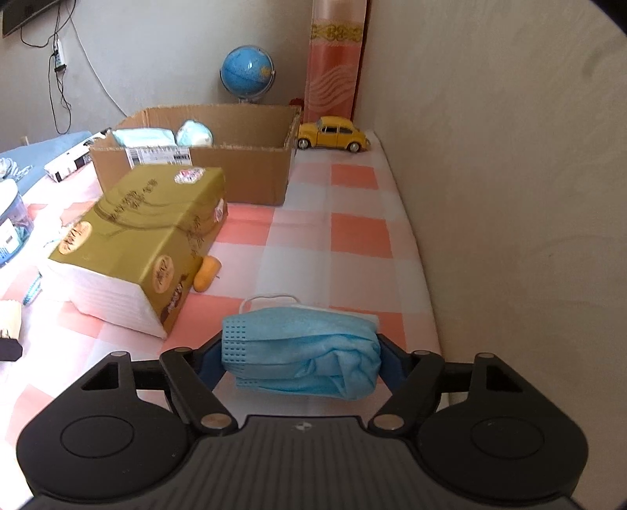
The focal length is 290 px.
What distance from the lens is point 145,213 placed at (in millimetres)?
178

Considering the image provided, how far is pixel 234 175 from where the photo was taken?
0.262 meters

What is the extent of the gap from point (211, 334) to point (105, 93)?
5.151 feet

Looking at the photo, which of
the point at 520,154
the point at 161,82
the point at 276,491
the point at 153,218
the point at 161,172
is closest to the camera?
the point at 276,491

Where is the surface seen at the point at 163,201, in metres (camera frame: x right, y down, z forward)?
(-0.101, -0.049, 0.188)

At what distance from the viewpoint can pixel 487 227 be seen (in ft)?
0.522

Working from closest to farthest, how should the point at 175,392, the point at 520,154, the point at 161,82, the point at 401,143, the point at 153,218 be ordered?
the point at 175,392, the point at 520,154, the point at 153,218, the point at 401,143, the point at 161,82

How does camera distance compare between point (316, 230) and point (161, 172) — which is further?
point (316, 230)

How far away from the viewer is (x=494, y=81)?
13.5 cm

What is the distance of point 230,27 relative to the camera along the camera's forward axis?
2.830 ft

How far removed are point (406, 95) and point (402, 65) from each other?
0.066 meters

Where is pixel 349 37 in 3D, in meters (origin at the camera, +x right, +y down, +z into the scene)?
(0.122, -0.638, 0.607)

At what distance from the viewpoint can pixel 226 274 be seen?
0.743 feet

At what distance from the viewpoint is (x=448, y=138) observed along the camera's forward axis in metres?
0.212

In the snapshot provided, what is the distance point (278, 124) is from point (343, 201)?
14.3 centimetres

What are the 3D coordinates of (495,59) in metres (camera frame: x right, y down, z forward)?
(0.130, -0.143, 0.127)

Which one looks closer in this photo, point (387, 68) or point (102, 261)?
point (102, 261)

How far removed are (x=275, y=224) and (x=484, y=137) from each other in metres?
0.195

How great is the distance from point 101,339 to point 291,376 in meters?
0.156

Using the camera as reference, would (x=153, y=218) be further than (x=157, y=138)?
No

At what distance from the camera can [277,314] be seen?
0.398ft

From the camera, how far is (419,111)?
0.904 ft

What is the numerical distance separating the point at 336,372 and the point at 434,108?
0.862 ft
